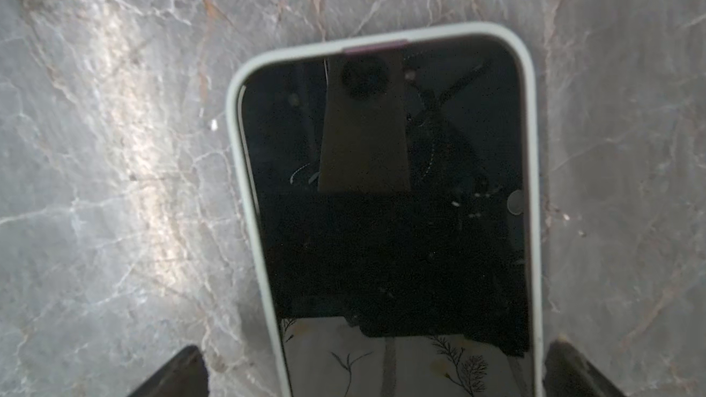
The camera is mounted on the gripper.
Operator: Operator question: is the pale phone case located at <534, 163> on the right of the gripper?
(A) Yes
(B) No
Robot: A
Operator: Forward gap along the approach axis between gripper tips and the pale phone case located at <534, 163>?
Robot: 0.030 metres.
